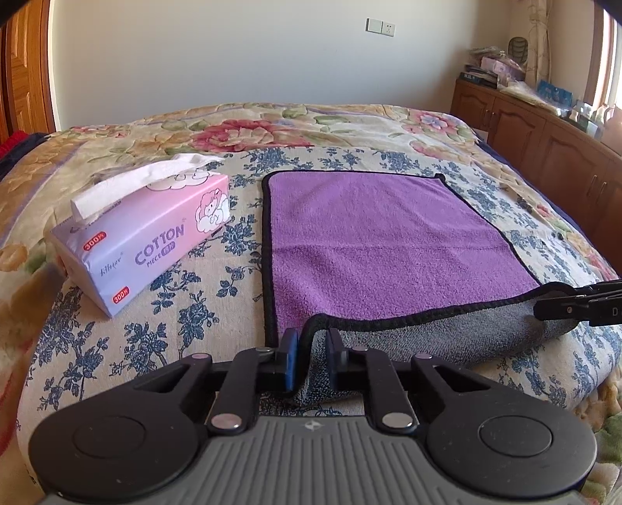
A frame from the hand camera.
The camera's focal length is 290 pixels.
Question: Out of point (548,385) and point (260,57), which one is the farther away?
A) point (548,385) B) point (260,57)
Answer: B

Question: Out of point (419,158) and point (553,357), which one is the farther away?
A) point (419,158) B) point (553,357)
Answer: A

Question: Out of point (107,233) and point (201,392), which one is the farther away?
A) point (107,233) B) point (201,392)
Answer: A

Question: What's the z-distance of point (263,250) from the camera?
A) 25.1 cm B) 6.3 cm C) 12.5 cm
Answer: A

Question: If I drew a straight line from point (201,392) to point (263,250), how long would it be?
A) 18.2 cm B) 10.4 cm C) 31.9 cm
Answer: A

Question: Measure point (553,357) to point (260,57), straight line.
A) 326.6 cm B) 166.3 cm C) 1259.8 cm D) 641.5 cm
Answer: B

